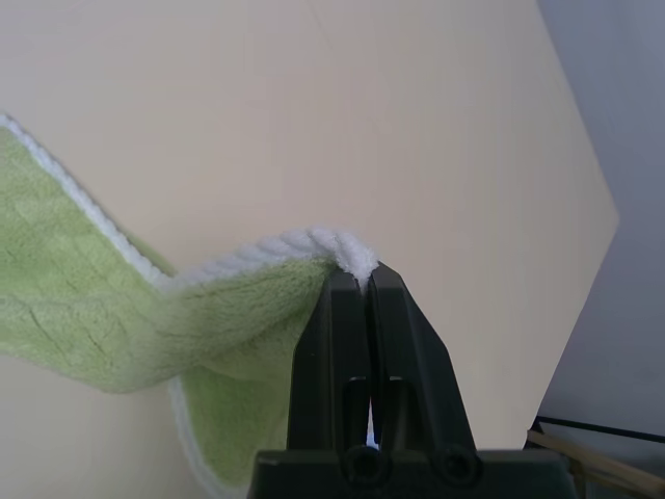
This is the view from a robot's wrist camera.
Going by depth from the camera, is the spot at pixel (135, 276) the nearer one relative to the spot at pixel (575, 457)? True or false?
True
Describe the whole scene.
A black gripper reaches in from the bottom of the view, with its tips at the white edge of a soft green cloth. The cloth lies partly folded on a plain, pale surface. Beyond the surface on the right is a grey area, with something brown in the lower corner.
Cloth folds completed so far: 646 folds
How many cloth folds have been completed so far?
646 folds
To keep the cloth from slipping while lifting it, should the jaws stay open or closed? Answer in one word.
Closed
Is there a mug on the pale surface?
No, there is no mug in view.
